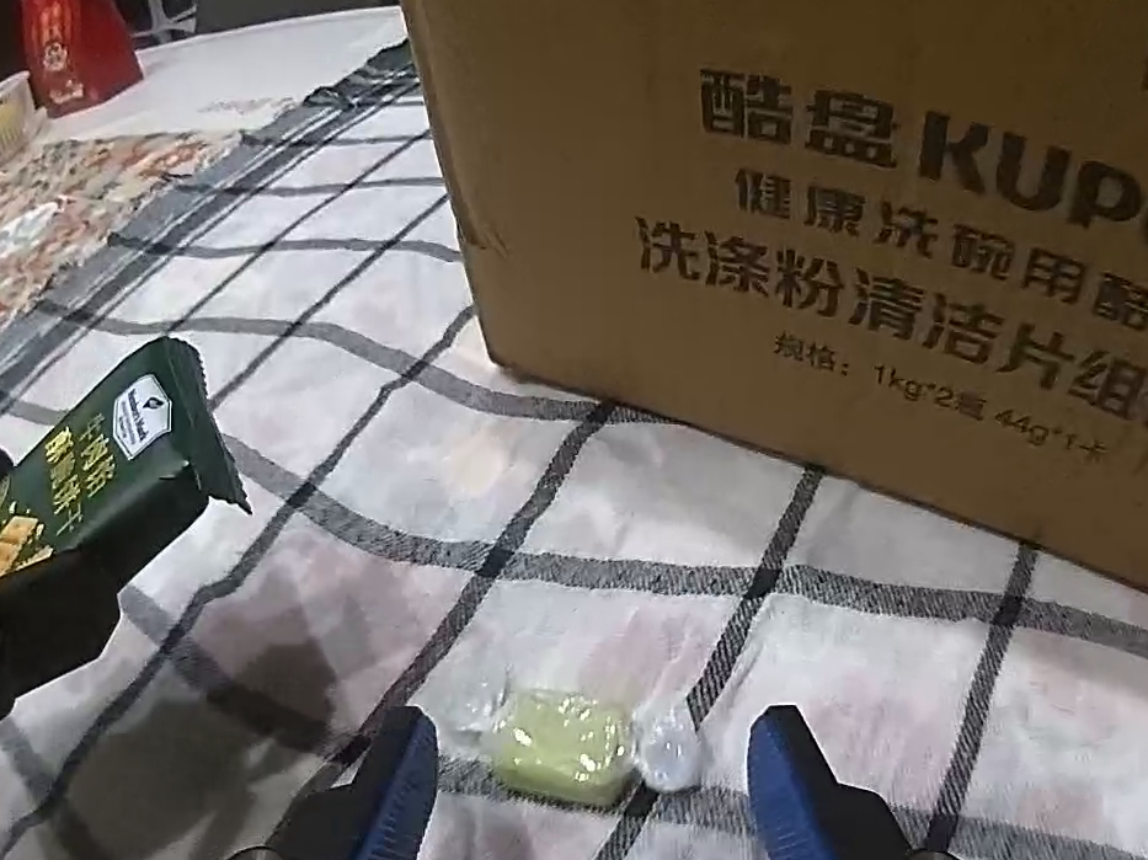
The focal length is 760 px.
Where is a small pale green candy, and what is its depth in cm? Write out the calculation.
Position in the image: (556, 744)
Edges: (492, 733), (631, 759)
Apparent span = √((631 - 492)² + (759 - 733)²) = 141 px
Real span ≈ 2.6 cm
Distance from the camera = focal length × real span / apparent span = 760 × 2.6 / 141 = 14.0 cm
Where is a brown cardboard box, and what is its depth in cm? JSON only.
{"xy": [1028, 161], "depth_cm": 9.2}
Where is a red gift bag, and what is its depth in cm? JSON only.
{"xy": [71, 28], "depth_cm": 54.2}
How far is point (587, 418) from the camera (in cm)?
19.4
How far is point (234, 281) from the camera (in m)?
0.268
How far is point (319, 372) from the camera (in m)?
0.220
